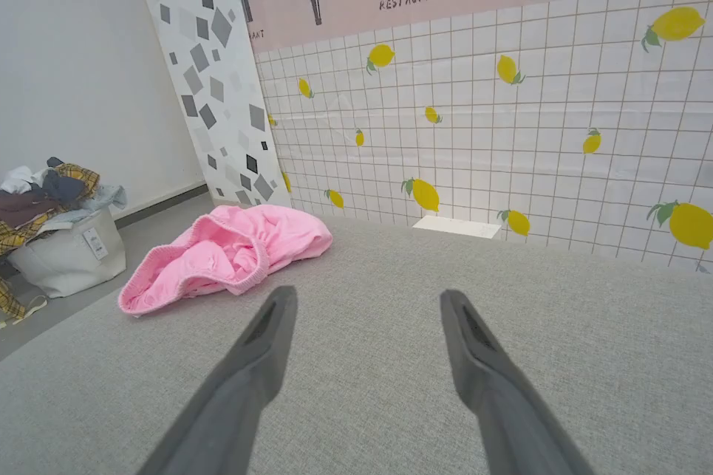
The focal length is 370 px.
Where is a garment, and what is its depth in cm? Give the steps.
Pixel: (230, 255)
Edges: (119, 304), (306, 213)
Span in the image = √((306 - 119)² + (304 - 213)²) = 208 px
Actual span ≈ 23.2 cm
Distance = focal length × actual span / span in the image = 370 × 23.2 / 208 = 41.3 cm
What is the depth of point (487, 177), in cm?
88.8
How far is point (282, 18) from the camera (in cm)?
100.1
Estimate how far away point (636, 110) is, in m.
0.660
